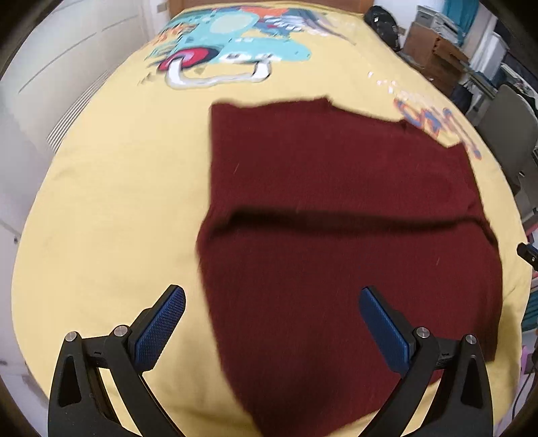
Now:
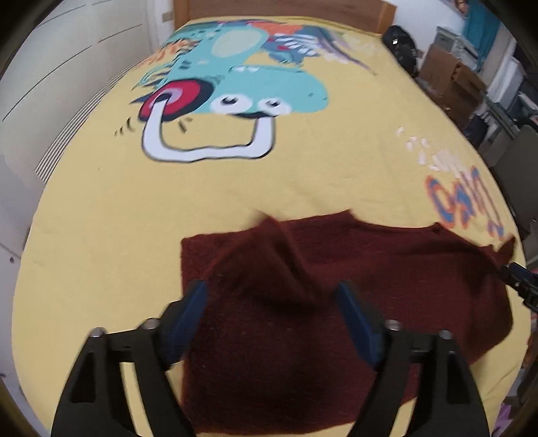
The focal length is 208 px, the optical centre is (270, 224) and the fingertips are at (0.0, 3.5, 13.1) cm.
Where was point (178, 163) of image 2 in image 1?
[199, 88]
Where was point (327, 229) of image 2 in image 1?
[310, 110]
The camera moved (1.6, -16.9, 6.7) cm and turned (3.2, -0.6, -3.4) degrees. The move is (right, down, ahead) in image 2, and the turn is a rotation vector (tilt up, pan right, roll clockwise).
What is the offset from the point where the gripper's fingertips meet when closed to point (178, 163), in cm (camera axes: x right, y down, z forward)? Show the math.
Match in image 1: (199, 88)
Lens distortion: too large to triangulate
Estimated depth ≈ 27.7 cm
Right of the camera ≈ -13.7 cm
Down from the camera ≈ -9.1 cm
From the fingertips = (right, down, depth) − fingertips = (-13.7, -9.1, 27.7) − (0.0, 3.5, 13.1) = (-13.7, -12.6, 14.6) cm
Is that point where the fingertips would close? no
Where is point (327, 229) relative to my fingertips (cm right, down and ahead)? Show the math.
Match in image 1: (310, 110)
Lens distortion: too large to triangulate
Estimated depth ≈ 23.0 cm
Right of the camera ≈ 6.5 cm
Down from the camera ≈ 0.5 cm
From the fingertips = (right, down, depth) − fingertips = (6.5, 0.5, 23.0) − (0.0, 3.5, 13.1) = (6.5, -3.0, 9.9) cm
Is that point where the fingertips would close? no
